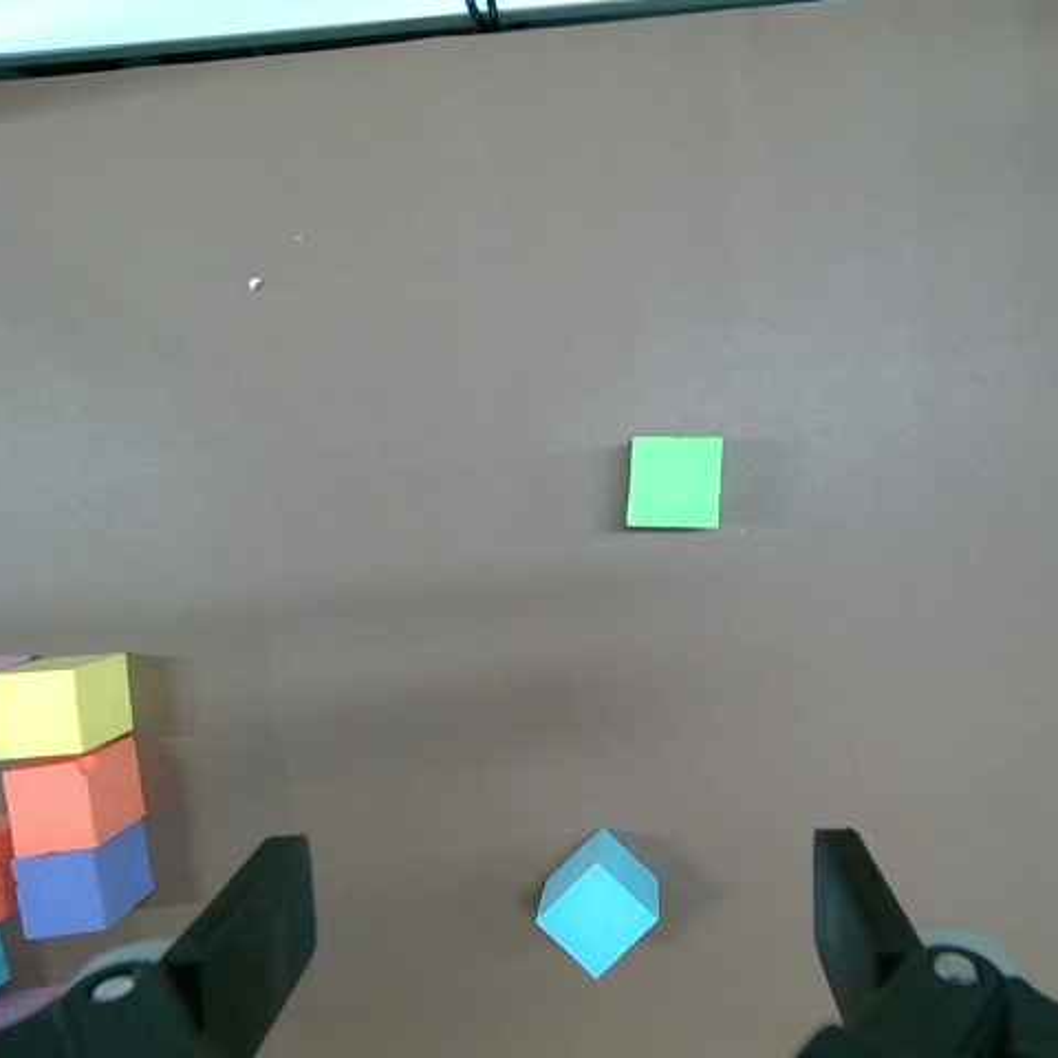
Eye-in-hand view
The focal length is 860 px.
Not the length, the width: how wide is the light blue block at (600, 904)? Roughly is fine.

8 cm

